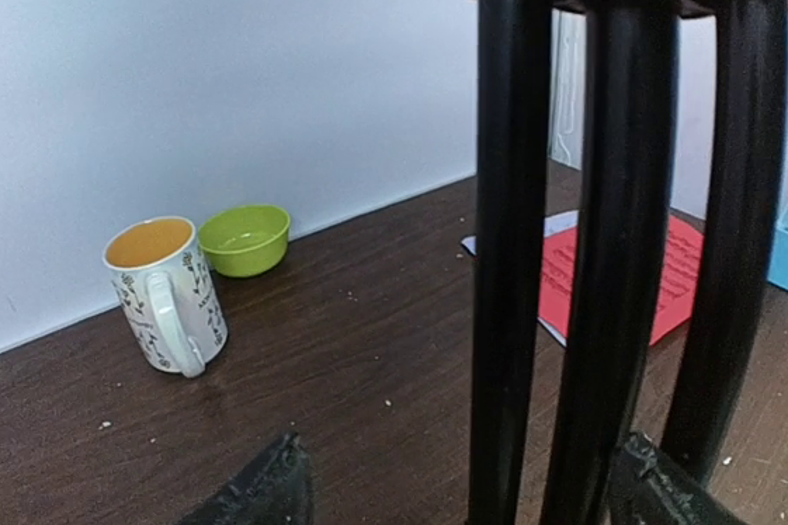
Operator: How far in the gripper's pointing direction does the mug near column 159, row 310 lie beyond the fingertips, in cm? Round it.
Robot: I'd say 17 cm.
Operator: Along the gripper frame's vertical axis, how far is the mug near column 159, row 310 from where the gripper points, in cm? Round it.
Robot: Move the gripper 10 cm down.
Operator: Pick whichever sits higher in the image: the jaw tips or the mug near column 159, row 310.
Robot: The mug near column 159, row 310 is higher in the image.
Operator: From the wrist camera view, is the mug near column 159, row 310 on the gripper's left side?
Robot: Yes.
